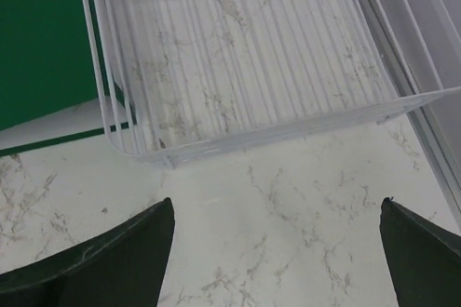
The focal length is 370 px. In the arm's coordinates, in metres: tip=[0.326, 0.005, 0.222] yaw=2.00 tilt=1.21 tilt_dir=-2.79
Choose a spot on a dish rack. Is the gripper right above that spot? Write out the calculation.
Dish rack: pixel (231, 42)
Going straight down, the gripper lands at: (235, 254)
Gap right in the image: about -0.012 m
Gap up in the image: about 0.232 m
Image right, in the arm's axes = (cos(yaw), sin(yaw)) = (cos(2.00), sin(2.00)) = (-0.416, 0.909)
Image up, in the arm's axes = (-sin(yaw), cos(yaw)) = (-0.909, -0.416)
Move = gap right * image right + gap up * image up = -0.012 * (-0.416, 0.909) + 0.232 * (-0.909, -0.416) = (-0.206, -0.107) m
New position = tip + move = (0.326, 0.005) + (-0.206, -0.107) = (0.120, -0.102) m
Distance to move = sqrt((-0.206)^2 + (-0.107)^2) = 0.232 m
Lined up (within 0.02 m)? 0.232 >= 0.02, so no
